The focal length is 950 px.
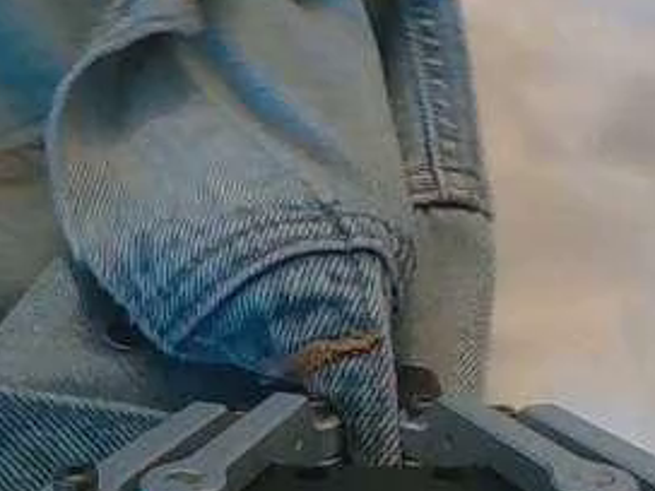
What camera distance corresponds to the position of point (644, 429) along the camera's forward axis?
0.835ft

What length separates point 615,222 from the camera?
29.4 centimetres

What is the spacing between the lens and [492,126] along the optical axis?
0.290 meters

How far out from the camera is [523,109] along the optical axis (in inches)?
11.89

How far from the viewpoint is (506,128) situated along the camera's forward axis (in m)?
0.292

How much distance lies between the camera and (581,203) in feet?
0.956

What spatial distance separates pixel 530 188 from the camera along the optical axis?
284mm

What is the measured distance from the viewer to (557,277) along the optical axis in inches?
10.67
